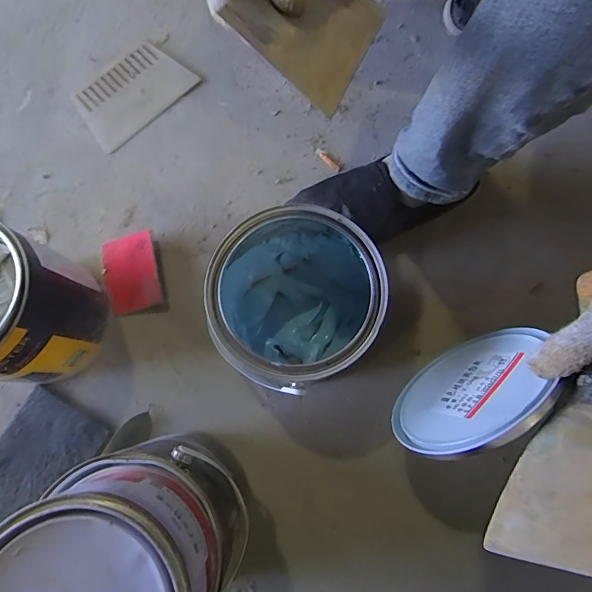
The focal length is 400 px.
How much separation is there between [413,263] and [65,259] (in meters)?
0.44

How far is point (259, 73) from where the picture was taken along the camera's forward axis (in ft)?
1.88

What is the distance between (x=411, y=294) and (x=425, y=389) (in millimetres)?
139

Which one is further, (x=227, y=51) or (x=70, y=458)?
(x=227, y=51)

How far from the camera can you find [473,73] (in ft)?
0.83

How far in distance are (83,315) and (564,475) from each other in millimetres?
456

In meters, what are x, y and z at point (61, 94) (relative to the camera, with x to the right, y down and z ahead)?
(-0.335, -0.289, 0.574)

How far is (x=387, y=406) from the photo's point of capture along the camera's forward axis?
0.47 metres

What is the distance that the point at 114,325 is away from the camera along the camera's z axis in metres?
0.50

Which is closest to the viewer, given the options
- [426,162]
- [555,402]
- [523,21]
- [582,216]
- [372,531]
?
[523,21]

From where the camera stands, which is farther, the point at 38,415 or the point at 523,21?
the point at 38,415

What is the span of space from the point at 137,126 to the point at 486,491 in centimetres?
62.0

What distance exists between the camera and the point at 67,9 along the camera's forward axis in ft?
2.00

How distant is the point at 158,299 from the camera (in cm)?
48.9

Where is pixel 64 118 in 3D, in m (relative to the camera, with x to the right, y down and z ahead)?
(-0.327, -0.251, 0.567)

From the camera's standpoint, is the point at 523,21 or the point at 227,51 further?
the point at 227,51

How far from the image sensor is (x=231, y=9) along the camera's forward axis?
203 mm

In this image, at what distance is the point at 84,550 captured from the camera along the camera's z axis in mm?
233

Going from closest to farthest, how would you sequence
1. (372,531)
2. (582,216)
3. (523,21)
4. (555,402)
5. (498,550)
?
1. (523,21)
2. (498,550)
3. (555,402)
4. (372,531)
5. (582,216)

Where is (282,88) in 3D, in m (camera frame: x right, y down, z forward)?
(-0.019, -0.291, 0.562)

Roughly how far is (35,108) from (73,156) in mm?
101

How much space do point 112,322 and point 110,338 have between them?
20 millimetres

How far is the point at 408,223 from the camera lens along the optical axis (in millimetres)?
487
